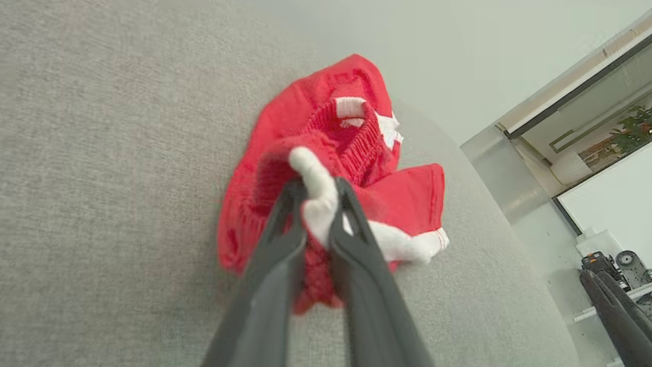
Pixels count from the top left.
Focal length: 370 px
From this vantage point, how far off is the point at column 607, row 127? 380.9 cm
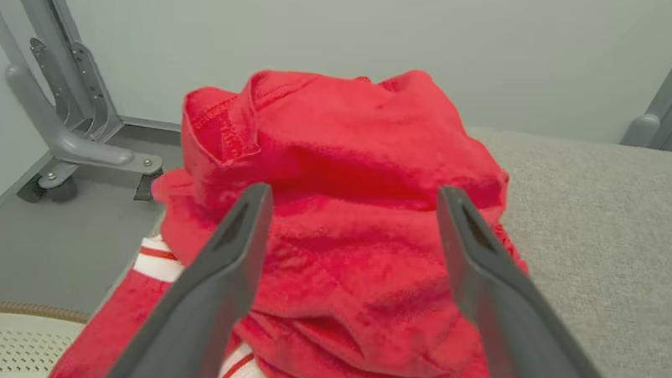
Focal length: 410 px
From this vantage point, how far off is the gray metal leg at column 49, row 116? 73.5 cm
